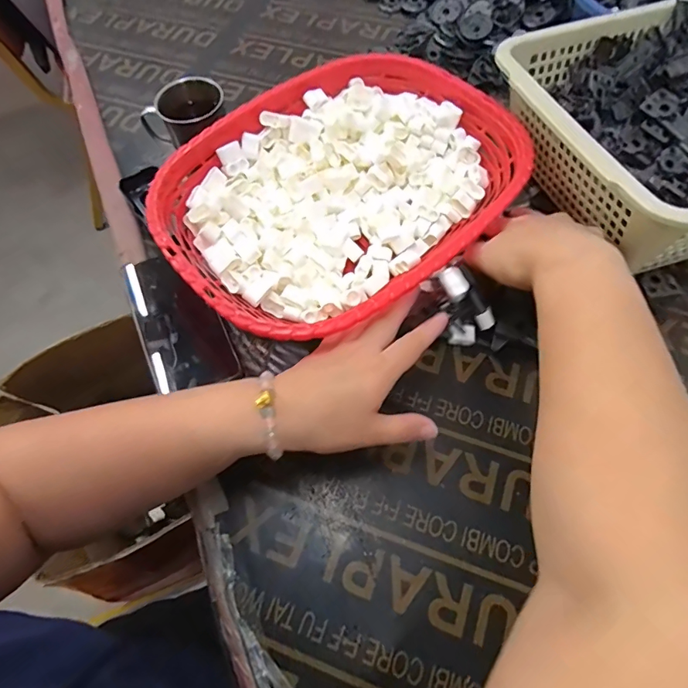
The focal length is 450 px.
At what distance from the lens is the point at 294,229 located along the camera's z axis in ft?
1.519

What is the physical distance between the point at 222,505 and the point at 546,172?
0.457 m

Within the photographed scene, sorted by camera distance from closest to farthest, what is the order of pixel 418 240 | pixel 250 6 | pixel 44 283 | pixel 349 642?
1. pixel 349 642
2. pixel 418 240
3. pixel 250 6
4. pixel 44 283

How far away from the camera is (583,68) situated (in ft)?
1.633

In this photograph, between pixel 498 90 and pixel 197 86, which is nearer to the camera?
pixel 197 86

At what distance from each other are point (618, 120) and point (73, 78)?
0.692 metres

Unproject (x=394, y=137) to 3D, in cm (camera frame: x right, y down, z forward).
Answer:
(5.5, -22.4, 48.8)

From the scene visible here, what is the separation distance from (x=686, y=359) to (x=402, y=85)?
0.419m

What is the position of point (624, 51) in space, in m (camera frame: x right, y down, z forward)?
(0.311, -0.325, 0.500)

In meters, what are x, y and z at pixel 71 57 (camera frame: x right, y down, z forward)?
(-0.387, -0.407, 0.640)

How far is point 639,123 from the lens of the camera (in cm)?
49.1

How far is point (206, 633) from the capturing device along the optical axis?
44.5 centimetres

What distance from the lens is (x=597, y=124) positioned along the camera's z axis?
46.9cm

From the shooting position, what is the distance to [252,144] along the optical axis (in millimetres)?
471

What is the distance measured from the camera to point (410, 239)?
0.464 meters

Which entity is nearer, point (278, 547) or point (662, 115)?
point (278, 547)

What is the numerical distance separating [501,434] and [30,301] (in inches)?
58.03

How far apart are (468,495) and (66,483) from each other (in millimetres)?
306

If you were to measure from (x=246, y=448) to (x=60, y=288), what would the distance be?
4.370 feet

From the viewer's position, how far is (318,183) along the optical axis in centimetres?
48.0

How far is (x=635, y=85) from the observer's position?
1.665ft

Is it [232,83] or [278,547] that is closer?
[278,547]

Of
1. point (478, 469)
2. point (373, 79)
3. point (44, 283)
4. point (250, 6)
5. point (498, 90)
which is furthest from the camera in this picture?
point (44, 283)
